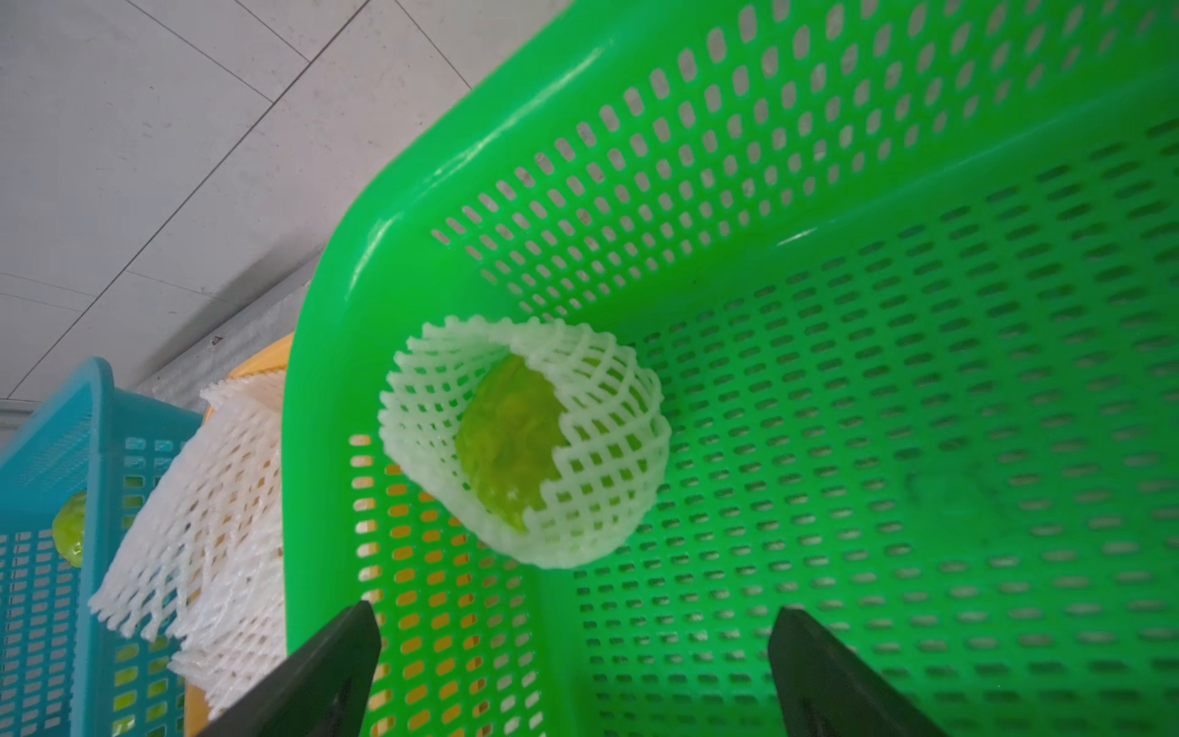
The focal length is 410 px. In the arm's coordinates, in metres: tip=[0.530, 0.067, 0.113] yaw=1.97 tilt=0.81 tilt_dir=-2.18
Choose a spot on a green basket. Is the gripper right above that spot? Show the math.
Green basket: at (894, 382)
Where the gripper would land: (675, 564)
Gap right in the image ≈ 0.078 m
Gap up in the image ≈ 0.062 m
Image right, in the arm's axes = (cos(yaw), sin(yaw)) = (cos(1.97), sin(1.97)) = (-0.389, 0.921)
Image up, in the arm's axes = (-sin(yaw), cos(yaw)) = (-0.921, -0.389)
Move = gap right × image right + gap up × image up = 0.078 × (-0.389, 0.921) + 0.062 × (-0.921, -0.389) = (-0.087, 0.048) m
Target = tip + move = (0.530, 0.067) + (-0.087, 0.048) = (0.443, 0.115) m
Distance to move = √((-0.087)² + 0.048²) = 0.099 m
Lined up (within 0.02 m)? 0.099 ≥ 0.02, so no
